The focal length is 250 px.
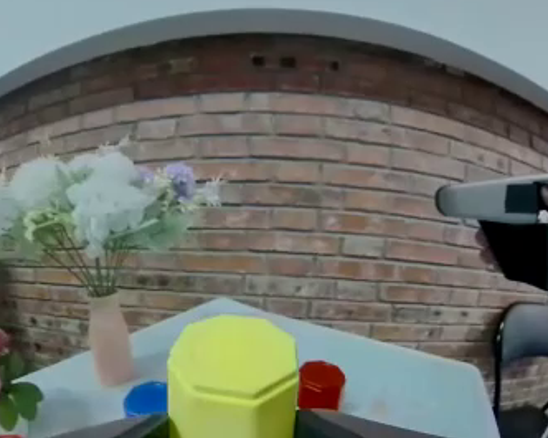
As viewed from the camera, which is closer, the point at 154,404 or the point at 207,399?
the point at 207,399

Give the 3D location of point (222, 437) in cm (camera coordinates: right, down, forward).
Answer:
(-1.4, 6.8, 5.8)

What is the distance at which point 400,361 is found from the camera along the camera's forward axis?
370 mm

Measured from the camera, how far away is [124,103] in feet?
2.062

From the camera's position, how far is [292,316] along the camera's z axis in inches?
25.62

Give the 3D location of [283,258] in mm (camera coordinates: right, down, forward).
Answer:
(25, 100, 648)

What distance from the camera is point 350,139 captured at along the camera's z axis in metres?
0.656

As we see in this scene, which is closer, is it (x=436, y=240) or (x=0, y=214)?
(x=0, y=214)

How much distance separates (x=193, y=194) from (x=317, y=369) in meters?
0.254

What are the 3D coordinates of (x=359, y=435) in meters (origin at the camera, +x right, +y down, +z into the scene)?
(0.029, 0.063, 0.057)

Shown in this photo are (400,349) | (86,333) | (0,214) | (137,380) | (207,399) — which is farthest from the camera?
(86,333)

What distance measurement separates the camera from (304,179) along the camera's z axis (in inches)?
25.61

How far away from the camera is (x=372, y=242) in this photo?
659 millimetres

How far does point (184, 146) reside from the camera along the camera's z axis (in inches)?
25.07

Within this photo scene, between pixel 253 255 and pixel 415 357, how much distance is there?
17.00 inches

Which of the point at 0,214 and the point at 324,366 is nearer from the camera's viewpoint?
the point at 0,214

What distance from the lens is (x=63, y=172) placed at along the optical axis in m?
0.176

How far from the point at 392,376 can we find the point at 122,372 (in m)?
0.401

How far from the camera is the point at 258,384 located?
0.211 ft

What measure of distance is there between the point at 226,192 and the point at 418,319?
65.2cm

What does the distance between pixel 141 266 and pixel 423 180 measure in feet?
2.643

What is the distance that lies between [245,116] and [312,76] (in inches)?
7.97

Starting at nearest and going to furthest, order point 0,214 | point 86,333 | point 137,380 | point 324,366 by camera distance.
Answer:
point 0,214 < point 324,366 < point 137,380 < point 86,333
